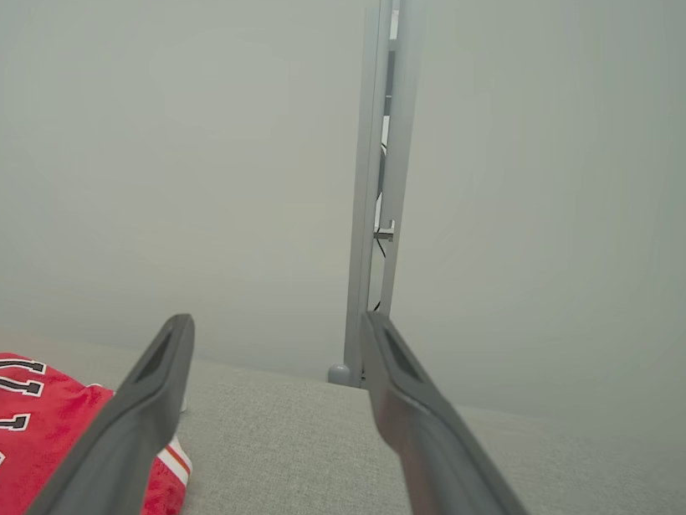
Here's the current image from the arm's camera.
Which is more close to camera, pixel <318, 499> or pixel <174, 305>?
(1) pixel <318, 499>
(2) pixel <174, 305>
(1) pixel <318, 499>
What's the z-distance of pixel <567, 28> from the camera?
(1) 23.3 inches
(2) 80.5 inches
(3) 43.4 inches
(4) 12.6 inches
(1) 23.3 inches
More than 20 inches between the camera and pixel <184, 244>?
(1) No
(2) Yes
(2) Yes
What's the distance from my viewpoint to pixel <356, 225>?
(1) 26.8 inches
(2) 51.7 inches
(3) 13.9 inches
(1) 26.8 inches
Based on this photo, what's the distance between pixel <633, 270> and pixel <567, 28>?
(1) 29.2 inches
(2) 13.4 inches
(2) 13.4 inches
